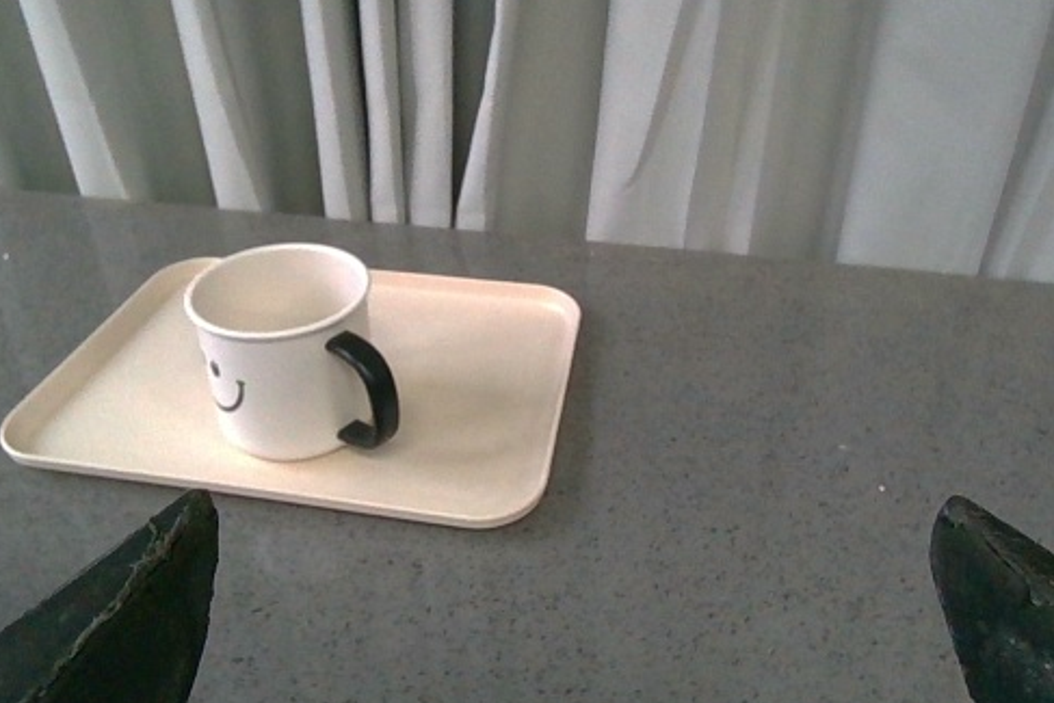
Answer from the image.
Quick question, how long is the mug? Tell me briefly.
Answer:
Measured along its longest side, the mug is about 12.2 centimetres.
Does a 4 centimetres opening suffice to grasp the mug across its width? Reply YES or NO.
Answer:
NO
